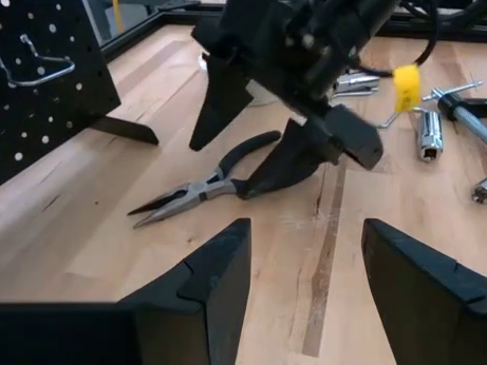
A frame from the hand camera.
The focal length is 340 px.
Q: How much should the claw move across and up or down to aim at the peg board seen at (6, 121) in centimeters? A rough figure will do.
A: 22 centimeters to the left; 1 centimeter up
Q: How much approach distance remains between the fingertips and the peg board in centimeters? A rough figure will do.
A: About 16 centimeters
